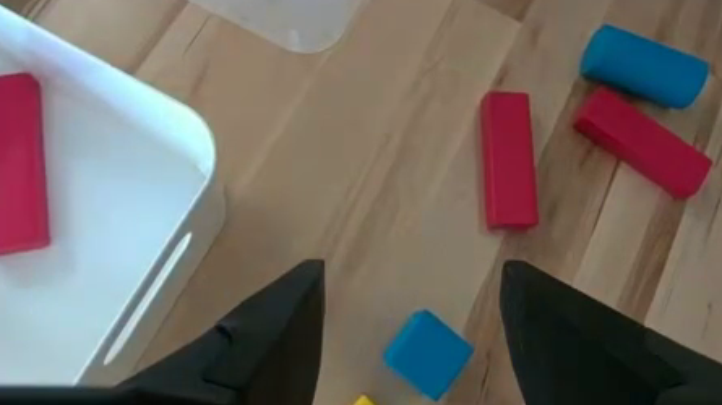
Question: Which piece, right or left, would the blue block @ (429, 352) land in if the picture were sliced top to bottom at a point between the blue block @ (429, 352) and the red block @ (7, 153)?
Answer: Right.

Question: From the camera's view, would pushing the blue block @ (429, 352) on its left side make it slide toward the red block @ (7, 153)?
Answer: No.

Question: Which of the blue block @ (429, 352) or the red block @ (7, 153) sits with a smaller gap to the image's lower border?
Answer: The blue block.

